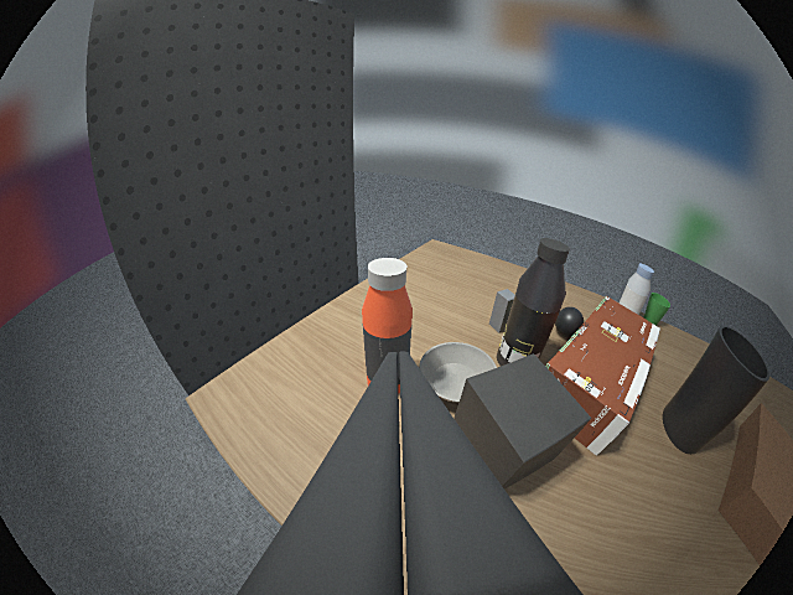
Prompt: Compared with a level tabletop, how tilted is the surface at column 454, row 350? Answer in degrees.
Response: 55°

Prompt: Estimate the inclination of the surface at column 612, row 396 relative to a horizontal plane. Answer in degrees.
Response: 0°

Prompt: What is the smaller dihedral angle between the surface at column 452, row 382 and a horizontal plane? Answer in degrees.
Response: 0°

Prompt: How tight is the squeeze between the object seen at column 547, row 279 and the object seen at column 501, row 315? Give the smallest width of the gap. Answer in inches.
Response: 1.0 inches

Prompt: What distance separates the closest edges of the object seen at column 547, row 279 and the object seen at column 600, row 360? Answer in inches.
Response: 0.8 inches

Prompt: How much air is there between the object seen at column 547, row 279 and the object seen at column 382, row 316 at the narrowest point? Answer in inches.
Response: 4.3 inches

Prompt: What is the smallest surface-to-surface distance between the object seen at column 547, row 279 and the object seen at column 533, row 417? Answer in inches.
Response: 1.6 inches

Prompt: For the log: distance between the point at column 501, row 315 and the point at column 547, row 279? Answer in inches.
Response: 4.6 inches

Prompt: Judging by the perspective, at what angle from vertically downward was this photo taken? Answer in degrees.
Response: 56°

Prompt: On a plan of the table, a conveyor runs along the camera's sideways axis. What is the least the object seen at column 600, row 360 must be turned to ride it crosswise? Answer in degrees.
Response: 54°

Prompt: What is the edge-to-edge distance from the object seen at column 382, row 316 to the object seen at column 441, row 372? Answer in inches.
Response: 0.4 inches

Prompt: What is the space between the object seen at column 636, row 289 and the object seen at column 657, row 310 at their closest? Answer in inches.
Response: 1.0 inches

